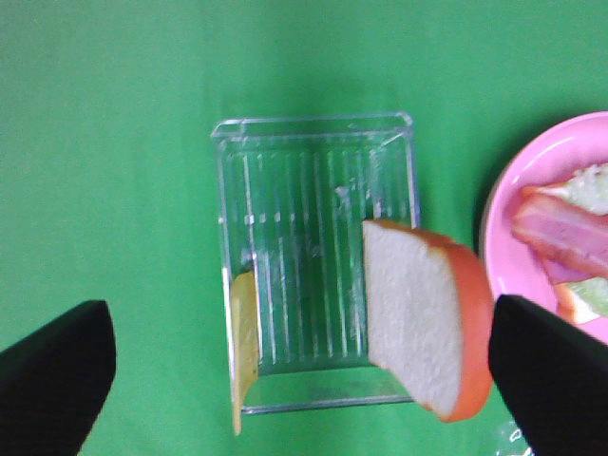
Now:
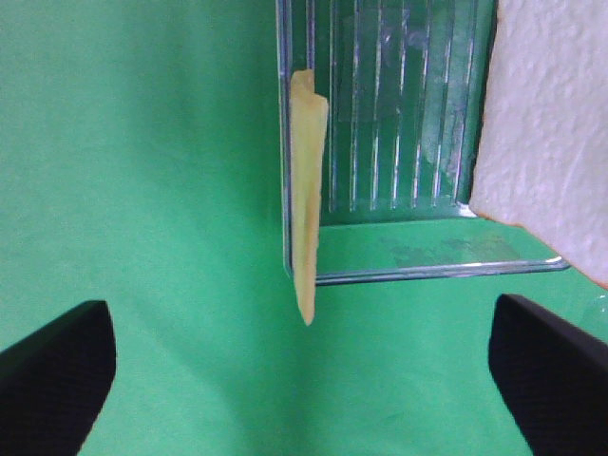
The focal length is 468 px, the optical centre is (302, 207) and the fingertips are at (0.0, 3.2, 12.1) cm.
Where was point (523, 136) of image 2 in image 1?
[382, 310]
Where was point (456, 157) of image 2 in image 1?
[355, 324]
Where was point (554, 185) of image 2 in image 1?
[396, 341]
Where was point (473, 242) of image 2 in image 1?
[366, 383]
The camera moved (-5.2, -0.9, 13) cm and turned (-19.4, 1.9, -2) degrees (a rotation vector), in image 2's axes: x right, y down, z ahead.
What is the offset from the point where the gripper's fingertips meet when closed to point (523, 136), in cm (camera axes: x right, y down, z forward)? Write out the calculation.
Match in image 1: (382, 310)
Lens distortion: small
Corrected for the turn = (382, 310) rotated by (19.4, -1.9, 2) degrees = (364, 152)
Disparity in x = 364 - 523 = -159 px
Pixels from centre = 364 - 302 = 62 px
Depth = (focal length · move right - pixels from centre · move ahead) / disparity = (468 · (-5.2) - 62 · 13) / (-159) = (-2433.6 - 806) / (-159) = -3239.6 / (-159) = 20.4 cm
Right of the camera = (x - centre x) · depth / focal length = (523 - 302) · 20.4 / 468 = 9.6 cm
Down from the camera = (y - centre y) · depth / focal length = (136 - 207) · 20.4 / 468 = -3.1 cm
Offset = (right, down, depth) - fingertips = (9.6, -3.1, 20.4) - (0.0, 3.2, 12.1) = (9.6, -6.3, 8.3) cm
Between the fingers? no
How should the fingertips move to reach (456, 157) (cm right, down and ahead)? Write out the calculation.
Match in image 1: (355, 324)
Lens distortion: small
Corrected for the turn = (355, 324) rotated by (19.4, -1.9, 2) degrees = (337, 164)
Disparity in x = 337 - 456 = -119 px
Pixels from centre = 337 - 302 = 35 px
Depth = (focal length · move right - pixels from centre · move ahead) / disparity = (468 · (-5.2) - 35 · 13) / (-119) = (-2433.6 - 455) / (-119) = -2888.6 / (-119) = 24.3 cm
Right of the camera = (x - centre x) · depth / focal length = (456 - 302) · 24.3 / 468 = 8.0 cm
Down from the camera = (y - centre y) · depth / focal length = (157 - 207) · 24.3 / 468 = -2.6 cm
Offset = (right, down, depth) - fingertips = (8.0, -2.6, 24.3) - (0.0, 3.2, 12.1) = (8.0, -5.8, 12.2) cm
Between the fingers? no
